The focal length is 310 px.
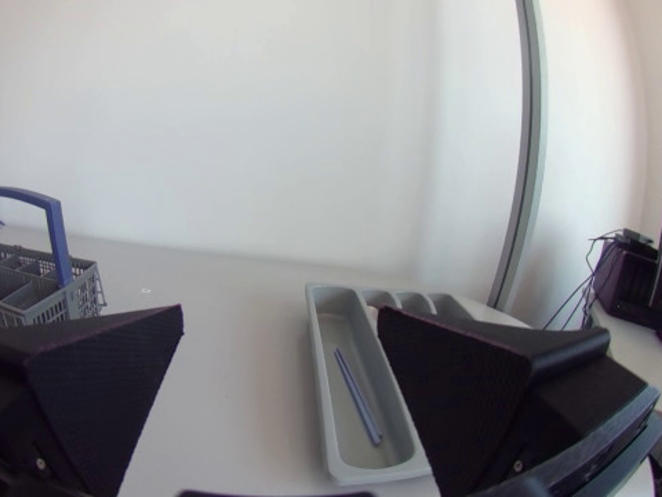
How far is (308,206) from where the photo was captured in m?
0.79

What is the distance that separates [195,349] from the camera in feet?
1.24

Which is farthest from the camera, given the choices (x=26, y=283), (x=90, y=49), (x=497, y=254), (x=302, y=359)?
(x=497, y=254)

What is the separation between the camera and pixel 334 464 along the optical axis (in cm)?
21.6

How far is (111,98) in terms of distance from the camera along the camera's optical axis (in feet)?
2.05

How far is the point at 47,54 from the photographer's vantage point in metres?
0.52

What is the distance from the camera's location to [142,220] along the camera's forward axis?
73.4 centimetres

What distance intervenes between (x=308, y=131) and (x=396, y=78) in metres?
0.28

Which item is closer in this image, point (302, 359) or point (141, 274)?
point (302, 359)

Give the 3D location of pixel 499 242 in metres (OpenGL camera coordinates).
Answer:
(0.550, 0.013, -0.911)

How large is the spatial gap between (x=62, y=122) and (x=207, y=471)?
0.96 m

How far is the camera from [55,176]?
648 millimetres

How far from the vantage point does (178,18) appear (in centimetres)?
59.3

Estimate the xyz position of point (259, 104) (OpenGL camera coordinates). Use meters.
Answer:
(-0.168, 0.358, -0.705)

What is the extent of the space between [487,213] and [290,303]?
66.6cm

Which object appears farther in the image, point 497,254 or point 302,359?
point 497,254

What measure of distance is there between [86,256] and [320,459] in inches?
26.97

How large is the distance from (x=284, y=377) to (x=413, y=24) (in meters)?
0.90

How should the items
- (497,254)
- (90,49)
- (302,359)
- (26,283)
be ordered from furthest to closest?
(497,254) → (90,49) → (302,359) → (26,283)

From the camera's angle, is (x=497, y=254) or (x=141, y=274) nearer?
(x=141, y=274)

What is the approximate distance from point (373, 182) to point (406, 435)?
0.65m

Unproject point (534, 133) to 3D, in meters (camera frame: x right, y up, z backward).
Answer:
(0.477, 0.249, -0.573)

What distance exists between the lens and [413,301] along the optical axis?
0.55 meters
